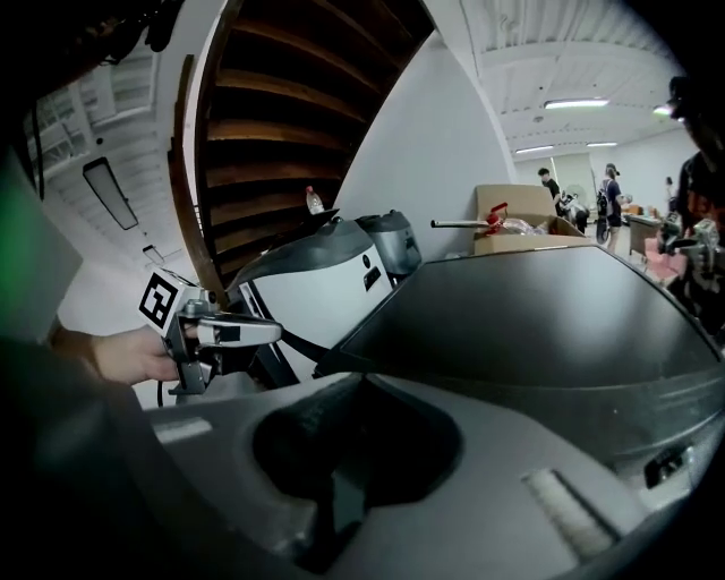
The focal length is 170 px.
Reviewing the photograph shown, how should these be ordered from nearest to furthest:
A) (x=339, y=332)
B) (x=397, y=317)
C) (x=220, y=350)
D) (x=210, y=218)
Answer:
1. (x=220, y=350)
2. (x=397, y=317)
3. (x=339, y=332)
4. (x=210, y=218)

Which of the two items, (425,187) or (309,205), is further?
(425,187)

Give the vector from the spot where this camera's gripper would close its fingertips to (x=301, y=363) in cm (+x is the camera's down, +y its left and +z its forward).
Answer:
(21.2, 21.0, 46.0)

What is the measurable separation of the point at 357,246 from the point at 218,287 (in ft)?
4.12

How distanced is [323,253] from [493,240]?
2.210 ft

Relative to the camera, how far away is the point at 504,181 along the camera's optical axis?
92.9cm

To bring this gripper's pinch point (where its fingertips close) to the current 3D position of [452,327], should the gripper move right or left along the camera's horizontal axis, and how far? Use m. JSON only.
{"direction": "right", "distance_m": 0.147}

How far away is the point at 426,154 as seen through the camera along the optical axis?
1111 millimetres

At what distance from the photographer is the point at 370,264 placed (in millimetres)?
659

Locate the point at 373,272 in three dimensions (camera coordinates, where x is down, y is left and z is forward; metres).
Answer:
(-0.066, -0.042, 0.655)

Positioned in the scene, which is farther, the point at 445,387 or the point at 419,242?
the point at 419,242

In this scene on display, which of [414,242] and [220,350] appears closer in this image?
[220,350]

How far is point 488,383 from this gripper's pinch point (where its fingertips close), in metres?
0.15

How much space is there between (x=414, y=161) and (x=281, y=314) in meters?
1.49

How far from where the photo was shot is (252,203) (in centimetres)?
111.3

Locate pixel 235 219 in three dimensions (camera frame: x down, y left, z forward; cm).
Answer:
(-51.5, 93.1, 103.0)

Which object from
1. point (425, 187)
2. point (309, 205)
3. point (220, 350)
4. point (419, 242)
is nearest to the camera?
point (220, 350)

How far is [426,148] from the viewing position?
1086 millimetres

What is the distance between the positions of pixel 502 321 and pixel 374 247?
0.59 m

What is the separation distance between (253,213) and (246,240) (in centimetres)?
28.1

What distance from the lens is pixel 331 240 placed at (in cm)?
50.8

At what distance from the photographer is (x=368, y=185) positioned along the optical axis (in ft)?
4.85

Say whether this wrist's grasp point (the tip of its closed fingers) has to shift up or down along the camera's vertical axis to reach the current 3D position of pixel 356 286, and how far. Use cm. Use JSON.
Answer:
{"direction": "up", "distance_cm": 6.4}

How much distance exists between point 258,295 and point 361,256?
1.250 feet

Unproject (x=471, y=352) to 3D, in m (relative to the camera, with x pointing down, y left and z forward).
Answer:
(0.080, -0.138, 0.186)

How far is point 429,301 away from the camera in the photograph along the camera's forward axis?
0.34 meters

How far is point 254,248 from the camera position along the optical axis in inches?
60.76
